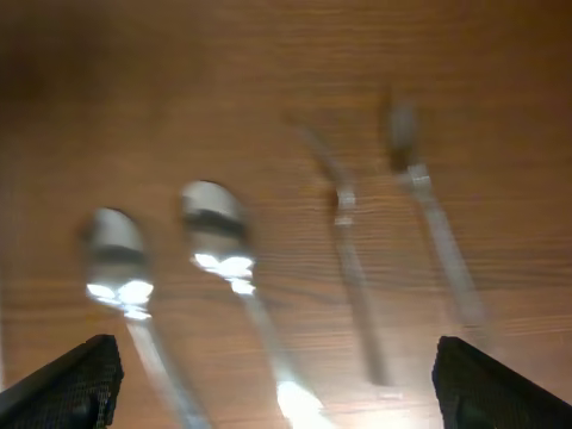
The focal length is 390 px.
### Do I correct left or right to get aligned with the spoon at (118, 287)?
Left

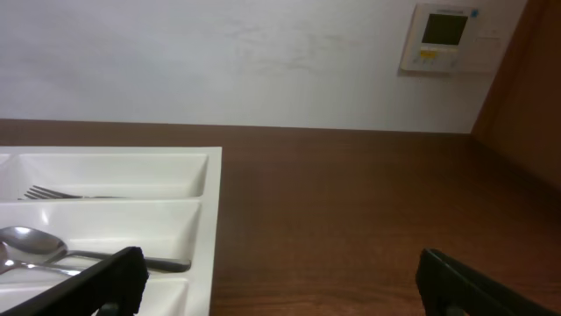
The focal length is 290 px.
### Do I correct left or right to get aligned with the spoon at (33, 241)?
Left

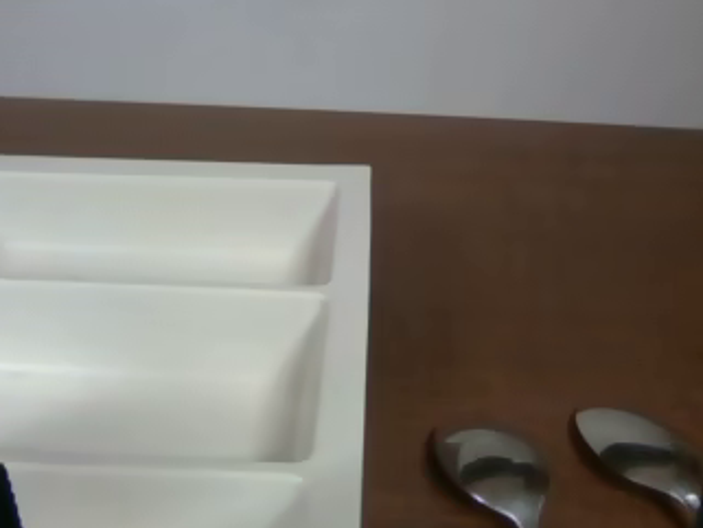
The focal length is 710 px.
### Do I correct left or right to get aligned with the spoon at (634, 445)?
Right

